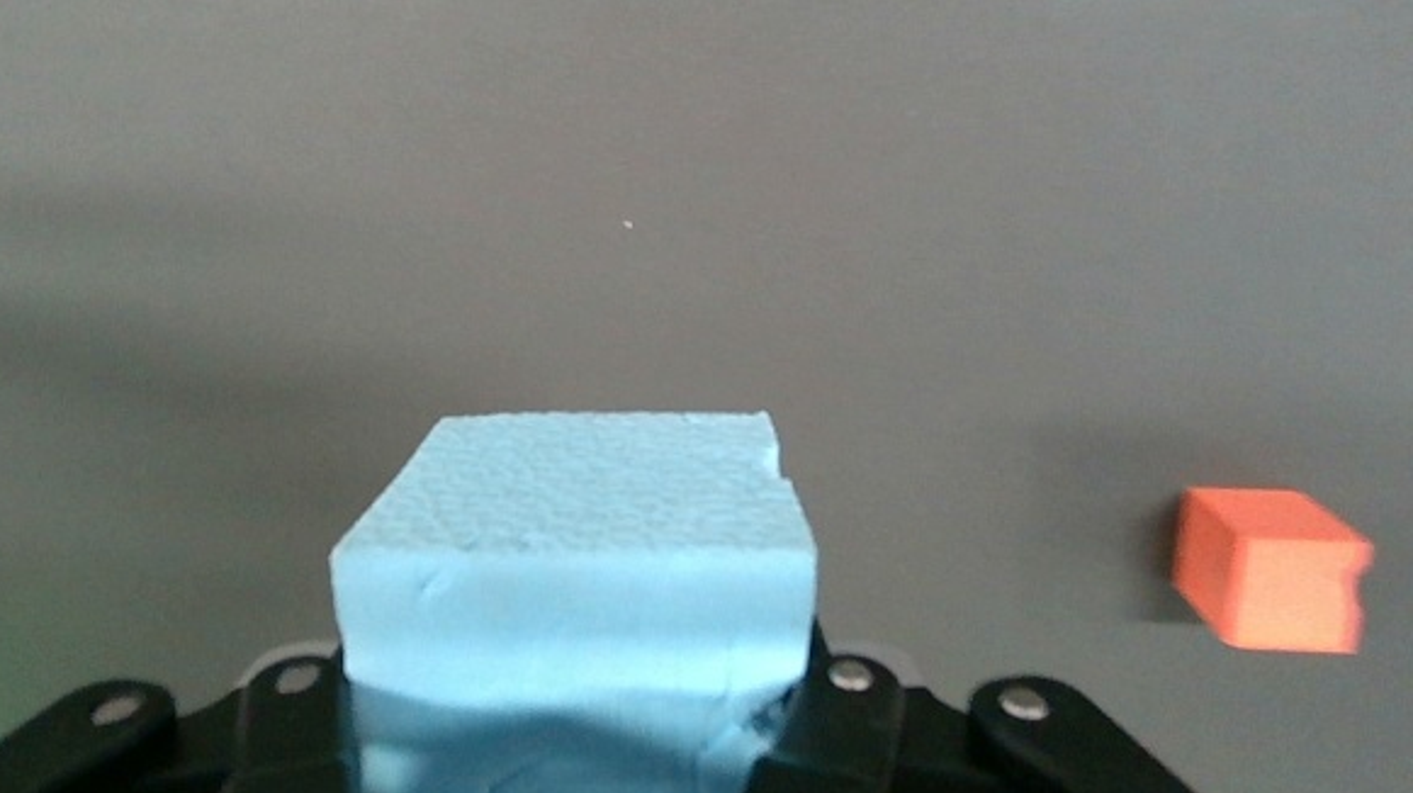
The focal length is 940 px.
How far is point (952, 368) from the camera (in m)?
0.525
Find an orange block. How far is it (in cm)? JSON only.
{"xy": [1270, 567], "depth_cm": 47.2}
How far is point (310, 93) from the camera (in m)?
0.524
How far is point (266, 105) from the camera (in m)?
0.527
